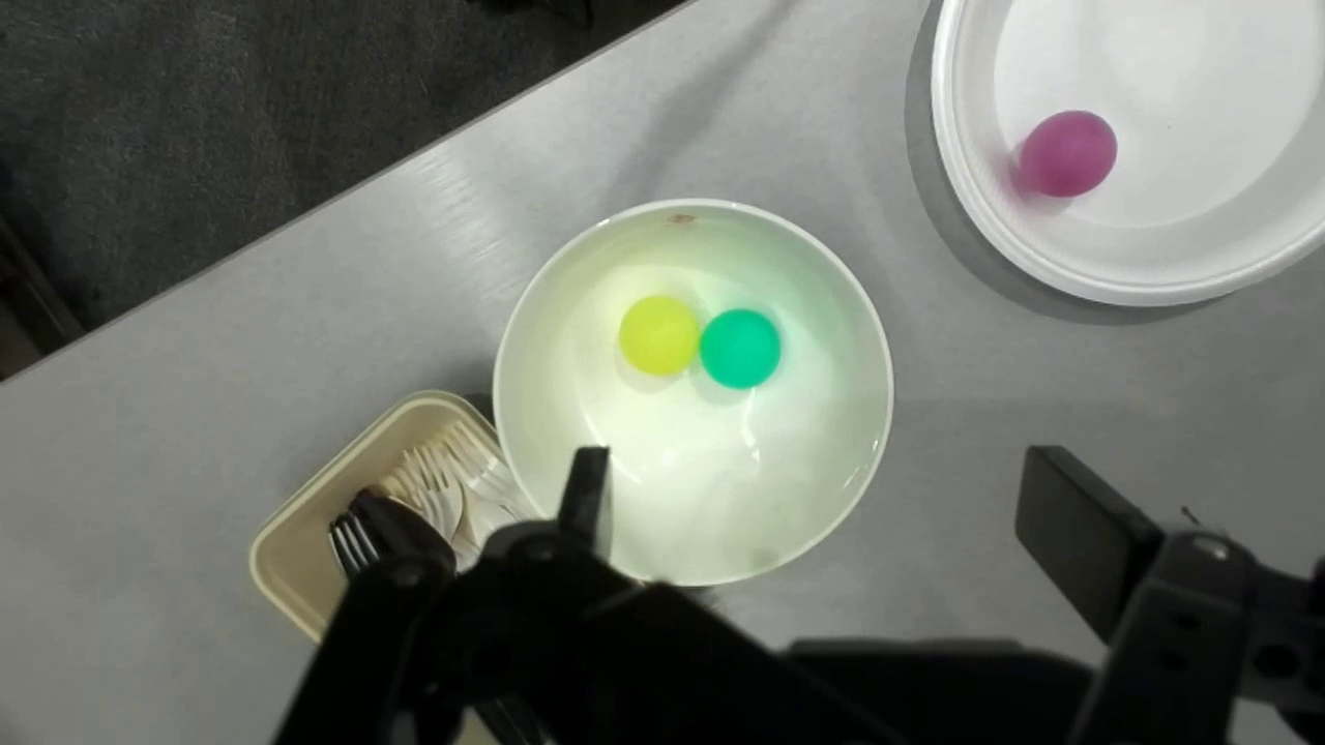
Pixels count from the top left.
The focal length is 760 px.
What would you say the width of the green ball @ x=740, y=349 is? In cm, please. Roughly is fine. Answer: Approx. 4 cm
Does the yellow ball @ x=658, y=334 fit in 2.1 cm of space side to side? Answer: No
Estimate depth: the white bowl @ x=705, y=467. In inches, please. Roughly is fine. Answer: Approx. 16 in
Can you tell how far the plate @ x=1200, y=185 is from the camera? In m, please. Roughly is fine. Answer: Approx. 0.38 m
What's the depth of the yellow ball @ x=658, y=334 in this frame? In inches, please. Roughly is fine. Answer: Approx. 14 in
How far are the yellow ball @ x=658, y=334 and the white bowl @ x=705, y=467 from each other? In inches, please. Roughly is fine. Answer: Approx. 3 in
